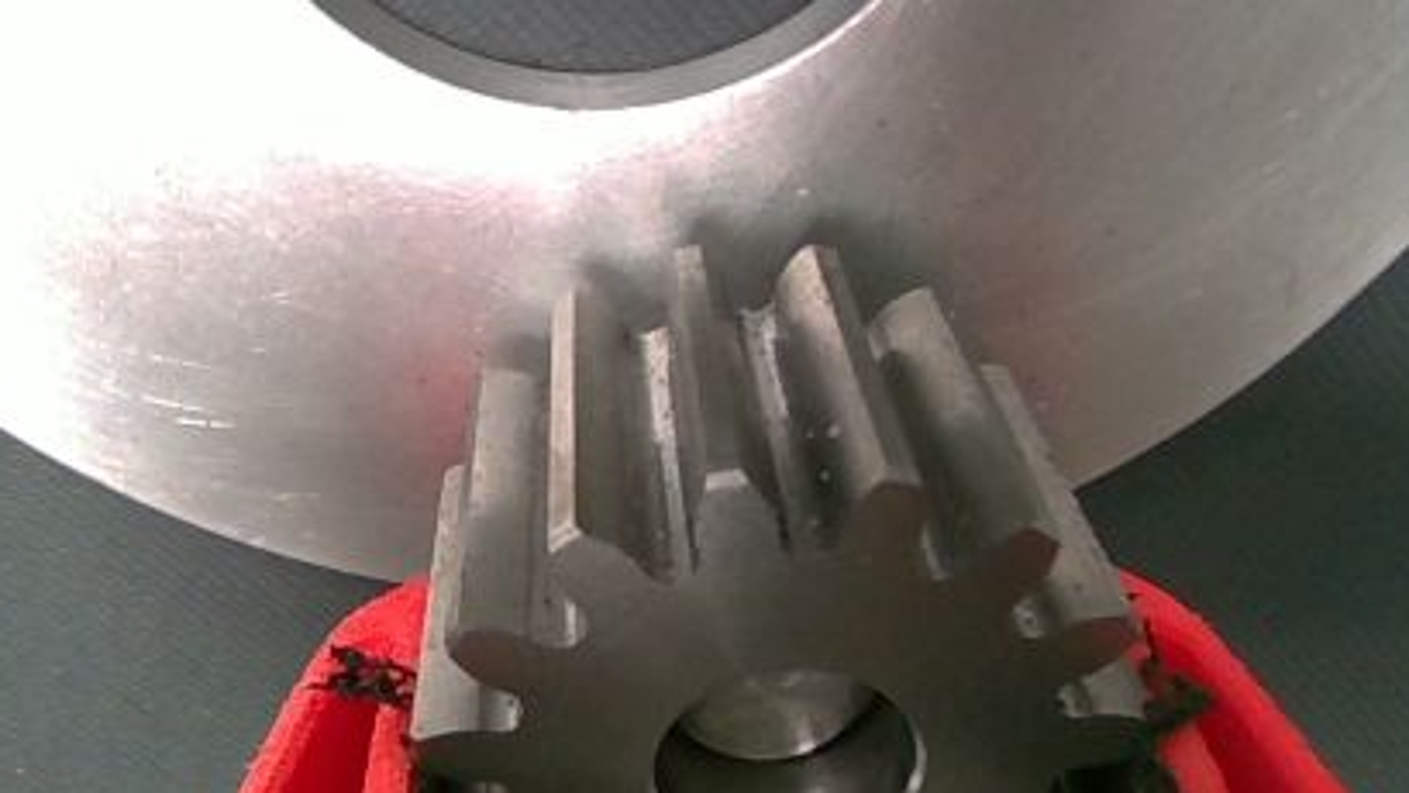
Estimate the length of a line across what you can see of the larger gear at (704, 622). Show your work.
True size: about 3.8 cm
Endpoints: (429, 630), (1128, 611)
Apparent size = sqrt((1128 - 429)^2 + (630 - 611)^2) = 699 px
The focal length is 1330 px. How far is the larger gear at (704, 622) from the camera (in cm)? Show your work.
Distance = focal length * true size / apparent size = 1330 * 3.8 / 699 = 7.2 cm
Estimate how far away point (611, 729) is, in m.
0.074
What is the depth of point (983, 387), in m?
0.079
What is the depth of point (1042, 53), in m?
0.092
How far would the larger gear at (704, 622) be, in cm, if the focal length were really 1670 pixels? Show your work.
Distance = focal length * true size / apparent size = 1670 * 3.8 / 699 = 9.1 cm
